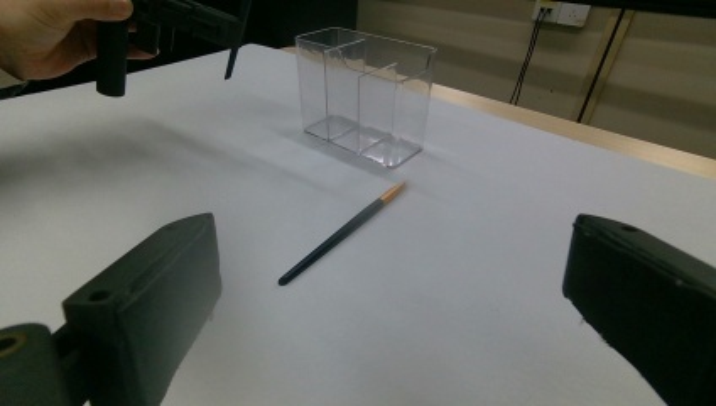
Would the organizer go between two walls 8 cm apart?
no
